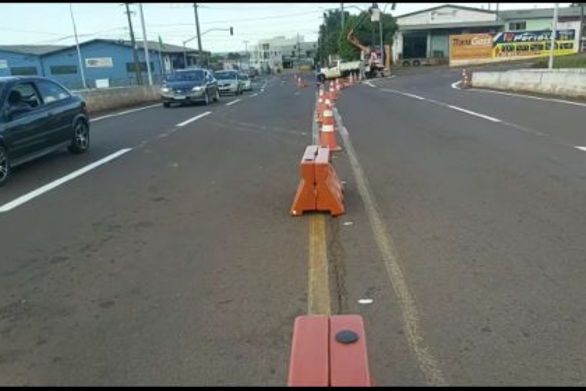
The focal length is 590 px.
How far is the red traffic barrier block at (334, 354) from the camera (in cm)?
234.4
